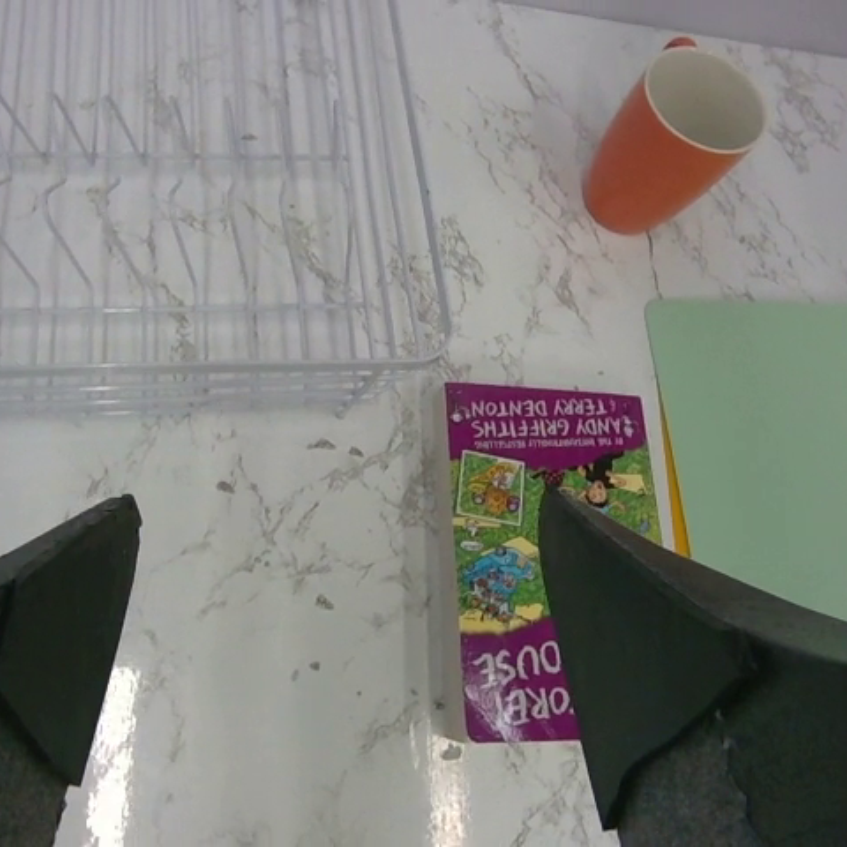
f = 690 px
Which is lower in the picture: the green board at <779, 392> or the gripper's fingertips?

the gripper's fingertips

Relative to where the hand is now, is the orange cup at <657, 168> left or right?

right

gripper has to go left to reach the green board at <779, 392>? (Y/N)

N

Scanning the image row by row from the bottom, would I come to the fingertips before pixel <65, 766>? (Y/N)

N

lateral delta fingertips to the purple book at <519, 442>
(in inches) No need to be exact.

right 4 inches

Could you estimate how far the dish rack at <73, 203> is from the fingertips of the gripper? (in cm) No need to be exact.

approximately 37 centimeters

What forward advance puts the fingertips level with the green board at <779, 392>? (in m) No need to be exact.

approximately 0.23 meters

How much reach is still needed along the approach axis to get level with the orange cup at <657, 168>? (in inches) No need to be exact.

approximately 12 inches

